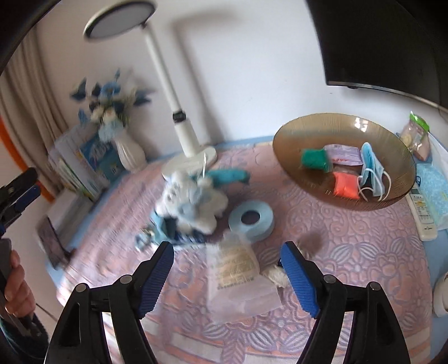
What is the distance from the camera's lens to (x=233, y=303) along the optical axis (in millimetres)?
188

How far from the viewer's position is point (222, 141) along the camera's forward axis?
1.705ft

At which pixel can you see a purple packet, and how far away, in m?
(344, 153), 0.279 m

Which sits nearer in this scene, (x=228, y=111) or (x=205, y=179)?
(x=205, y=179)

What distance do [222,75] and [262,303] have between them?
1.593 feet

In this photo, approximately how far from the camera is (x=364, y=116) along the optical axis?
1.100ft

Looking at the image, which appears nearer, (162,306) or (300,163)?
(162,306)

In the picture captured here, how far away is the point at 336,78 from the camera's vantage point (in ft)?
0.755

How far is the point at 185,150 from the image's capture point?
1.514ft

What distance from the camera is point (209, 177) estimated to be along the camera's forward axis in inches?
9.57

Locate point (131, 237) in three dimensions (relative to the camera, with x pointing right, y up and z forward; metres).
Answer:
(-0.200, -0.086, 0.324)

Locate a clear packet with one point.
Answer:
(235, 277)

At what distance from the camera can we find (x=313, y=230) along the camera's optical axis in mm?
224

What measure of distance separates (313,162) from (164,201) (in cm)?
26.9

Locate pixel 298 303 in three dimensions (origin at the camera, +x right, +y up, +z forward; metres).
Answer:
(0.085, -0.124, 0.163)

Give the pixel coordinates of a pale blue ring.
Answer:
[252,217]

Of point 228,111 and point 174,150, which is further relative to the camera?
point 174,150

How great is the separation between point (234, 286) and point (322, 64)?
1.633ft

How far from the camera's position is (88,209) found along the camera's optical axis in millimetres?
522

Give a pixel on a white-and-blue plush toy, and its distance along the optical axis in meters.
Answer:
(193,198), 0.226 meters

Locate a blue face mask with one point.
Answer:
(371, 168)

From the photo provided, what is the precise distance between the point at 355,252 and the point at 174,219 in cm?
25.7

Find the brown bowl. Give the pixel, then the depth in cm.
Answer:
[290,132], 31.9 cm
